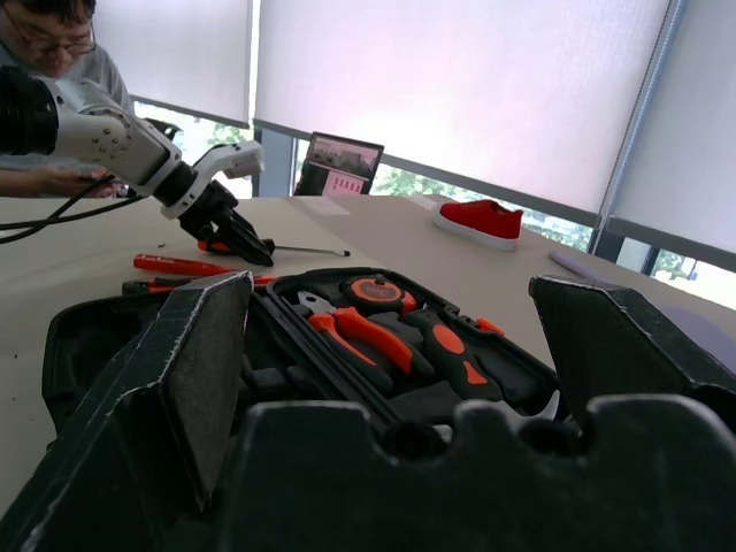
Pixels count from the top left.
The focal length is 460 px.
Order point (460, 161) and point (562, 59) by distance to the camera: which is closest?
point (562, 59)
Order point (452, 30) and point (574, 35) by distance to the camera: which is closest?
point (574, 35)
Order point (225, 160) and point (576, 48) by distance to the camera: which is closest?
point (225, 160)
